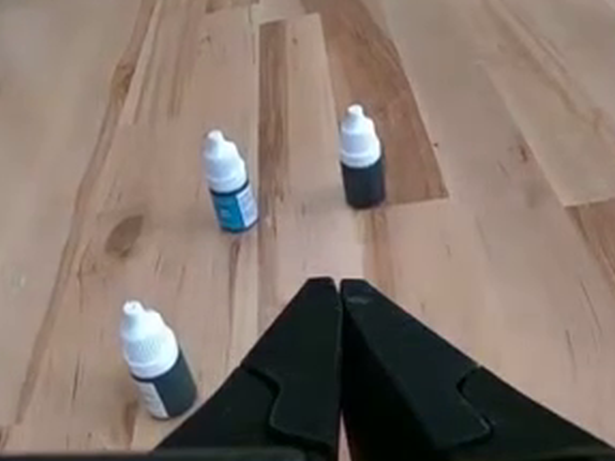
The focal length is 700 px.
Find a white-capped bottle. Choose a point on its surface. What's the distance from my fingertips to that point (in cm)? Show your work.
Where the fingertips would meet: pixel (333, 306), depth ≈ 10.9 cm
White-capped bottle: pixel (358, 140), depth ≈ 30.3 cm
Ahead = object depth - fingertip depth = 30.3 - 10.9 = 19.4 cm
Right of the fingertips ≈ 3.0 cm
Down from the fingertips ≈ -3.9 cm
Distance = √(ahead² + right² + down²) = √(19.4² + 3.0² + (-3.9)²) = 20.0 cm
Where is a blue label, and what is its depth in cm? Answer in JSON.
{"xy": [234, 204], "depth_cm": 31.8}
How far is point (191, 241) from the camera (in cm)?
32.7
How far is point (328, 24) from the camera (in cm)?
48.7
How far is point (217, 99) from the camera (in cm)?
43.2
